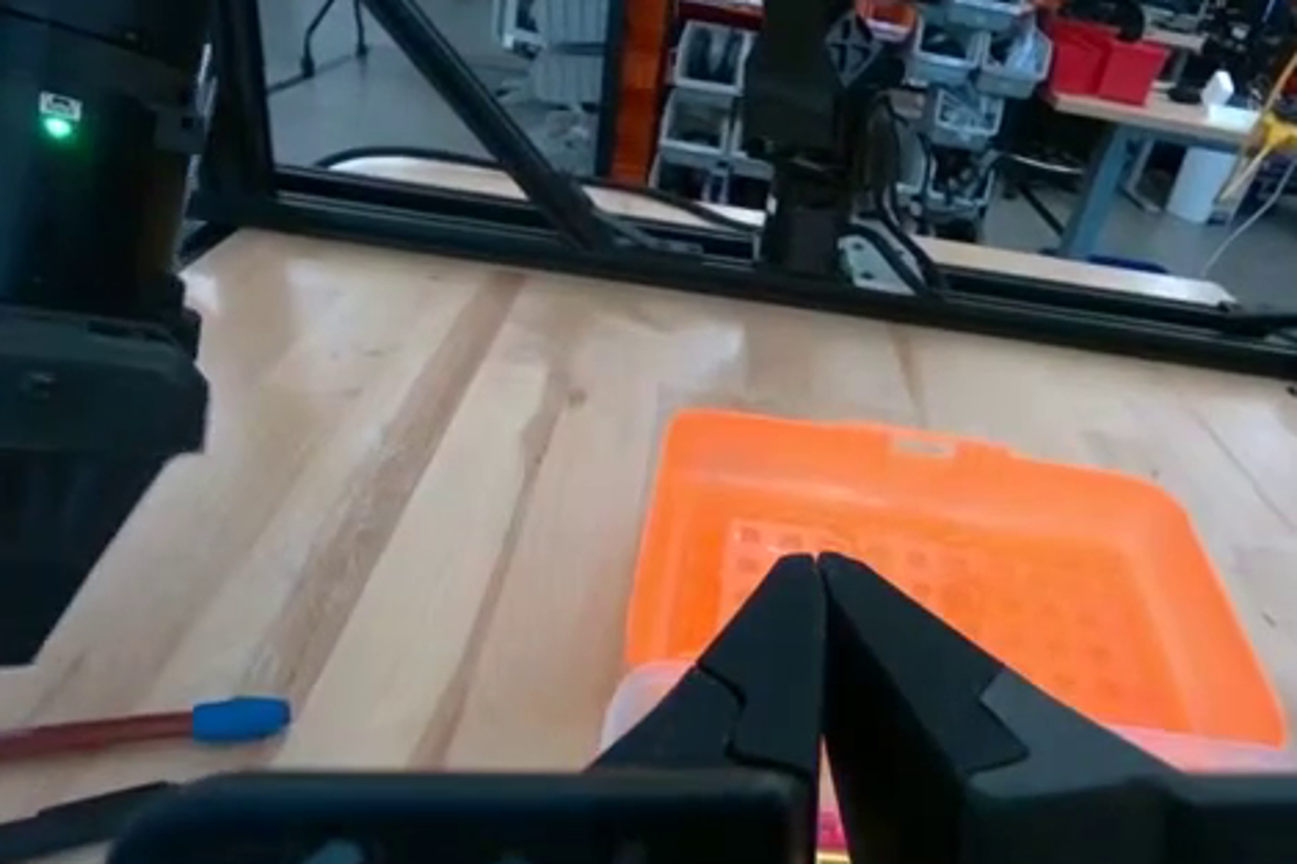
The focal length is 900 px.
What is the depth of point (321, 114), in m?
2.965
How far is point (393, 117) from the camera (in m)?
3.041
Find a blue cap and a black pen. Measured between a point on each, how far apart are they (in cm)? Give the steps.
Blue cap: at (241, 719), depth ≈ 25.4 cm
Black pen: at (70, 826), depth ≈ 22.2 cm
Gap across the image ≈ 3.1 cm
Depth gap = 25.4 - 22.2 = 3.2 cm
Straight-line distance = sqrt(gap across the image^2 + depth gap^2) = sqrt(3.1^2 + 3.2^2) = 4.5 cm
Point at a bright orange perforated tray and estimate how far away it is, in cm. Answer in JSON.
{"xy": [1044, 553], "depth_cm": 38.1}
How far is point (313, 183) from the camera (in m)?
0.579
